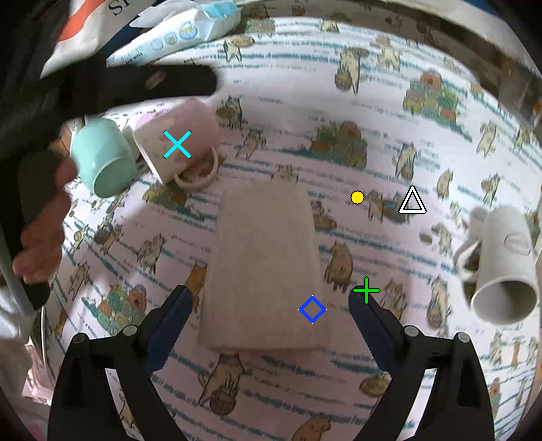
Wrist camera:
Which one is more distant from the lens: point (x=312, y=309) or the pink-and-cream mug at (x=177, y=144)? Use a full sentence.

Of point (x=312, y=309) and the pink-and-cream mug at (x=177, y=144), the one sitting further away is the pink-and-cream mug at (x=177, y=144).

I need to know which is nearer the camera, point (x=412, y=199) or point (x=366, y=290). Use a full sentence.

Of point (x=366, y=290) and point (x=412, y=199), the one nearer the lens is point (x=366, y=290).

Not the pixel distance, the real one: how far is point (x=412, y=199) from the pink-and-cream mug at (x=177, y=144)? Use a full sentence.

Going straight from point (x=412, y=199) to the pink-and-cream mug at (x=177, y=144) covers 10.7 in.

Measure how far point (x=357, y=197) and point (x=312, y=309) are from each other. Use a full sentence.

The 3D distance between point (x=357, y=197) and point (x=312, y=309) comes to 5.2 in.

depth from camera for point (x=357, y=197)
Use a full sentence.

Relative to the camera, point (x=357, y=197) sits at a depth of 8.1 in.

